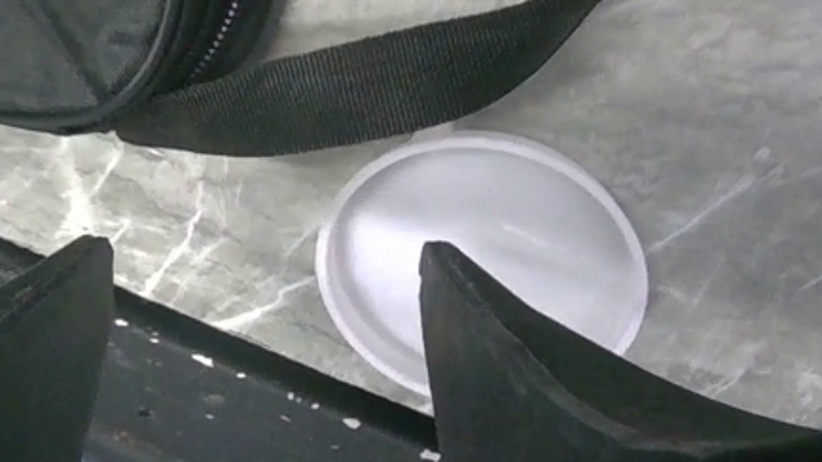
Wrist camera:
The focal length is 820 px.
To measure how far the white lid is from the gripper, holding the tape's zero end at the gripper, which way would the tape run as seen from the camera, left or right? right
Should someone push the white lid rightward, as the camera sees it, to bring it within the gripper's reach? no
